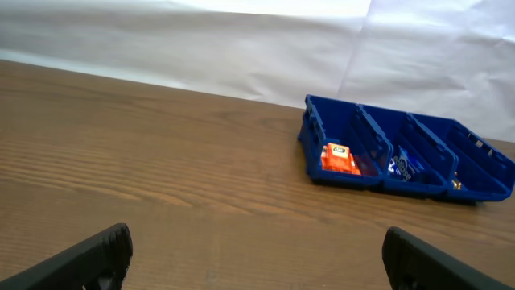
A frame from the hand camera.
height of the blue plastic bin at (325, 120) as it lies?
0.083 m.
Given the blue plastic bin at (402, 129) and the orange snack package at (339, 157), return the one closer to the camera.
The orange snack package.
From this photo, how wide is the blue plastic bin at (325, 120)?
0.150 m.
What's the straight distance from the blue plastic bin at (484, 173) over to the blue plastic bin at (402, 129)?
0.136 m.
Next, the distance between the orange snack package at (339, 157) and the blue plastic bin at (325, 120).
0.107 m.
